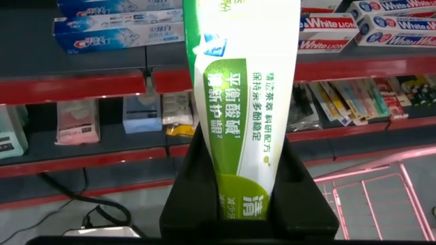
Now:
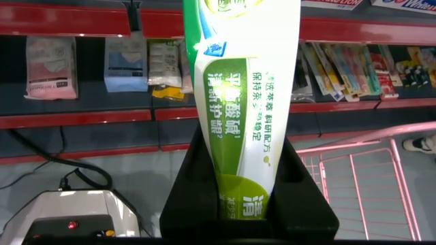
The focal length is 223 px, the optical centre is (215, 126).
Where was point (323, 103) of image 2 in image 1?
[331, 129]
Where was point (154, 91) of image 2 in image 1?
[168, 129]
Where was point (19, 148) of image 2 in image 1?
[46, 188]
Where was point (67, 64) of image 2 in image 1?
[91, 111]
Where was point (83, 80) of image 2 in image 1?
[105, 124]
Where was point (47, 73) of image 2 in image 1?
[74, 120]
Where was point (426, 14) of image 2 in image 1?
[412, 48]
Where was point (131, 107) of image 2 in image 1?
[147, 146]
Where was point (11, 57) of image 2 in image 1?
[44, 109]
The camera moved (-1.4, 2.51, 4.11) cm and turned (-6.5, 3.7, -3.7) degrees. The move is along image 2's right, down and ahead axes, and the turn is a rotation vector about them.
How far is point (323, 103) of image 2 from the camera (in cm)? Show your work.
Same point in image 1: (331, 129)
Lens distortion: small
With the camera's turn undone = (331, 129) rotated by (6.5, -3.7, 3.7) degrees = (314, 111)
Disparity in x = 314 - 323 = -9 px, too small to triangulate
Depth ≈ 80.7 cm
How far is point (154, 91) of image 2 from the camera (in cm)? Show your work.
Same point in image 1: (168, 129)
Lens distortion: small
With the camera's turn undone = (168, 129) rotated by (6.5, -3.7, 3.7) degrees = (153, 100)
Disparity in y = 100 - 91 = 9 px, too small to triangulate
Depth ≈ 70.2 cm
